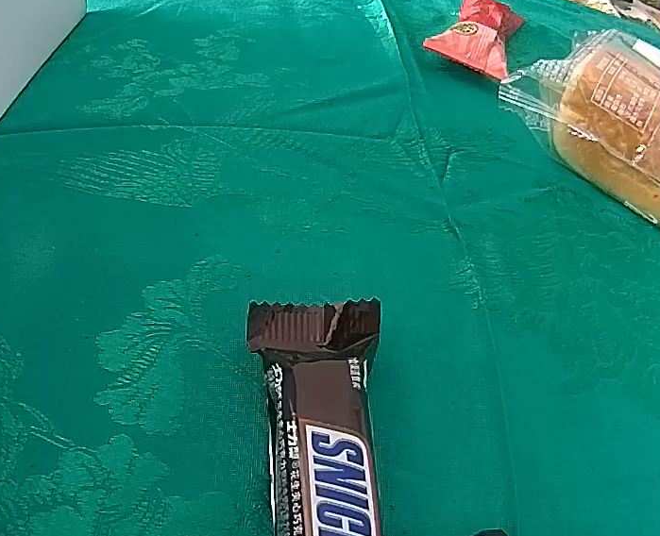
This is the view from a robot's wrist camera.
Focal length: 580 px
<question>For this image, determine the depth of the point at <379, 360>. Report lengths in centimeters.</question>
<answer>approximately 14.0cm</answer>
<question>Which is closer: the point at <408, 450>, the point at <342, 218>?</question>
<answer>the point at <408, 450></answer>
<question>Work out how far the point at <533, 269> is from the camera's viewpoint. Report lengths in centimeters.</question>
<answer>approximately 17.6cm</answer>
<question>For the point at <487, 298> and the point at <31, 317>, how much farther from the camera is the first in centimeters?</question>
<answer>approximately 3.1cm</answer>
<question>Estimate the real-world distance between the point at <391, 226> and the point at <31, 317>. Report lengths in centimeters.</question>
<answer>approximately 10.7cm</answer>
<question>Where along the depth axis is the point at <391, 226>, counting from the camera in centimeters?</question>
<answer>approximately 17.8cm</answer>
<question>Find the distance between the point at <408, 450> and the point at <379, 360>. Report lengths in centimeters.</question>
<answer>approximately 2.5cm</answer>
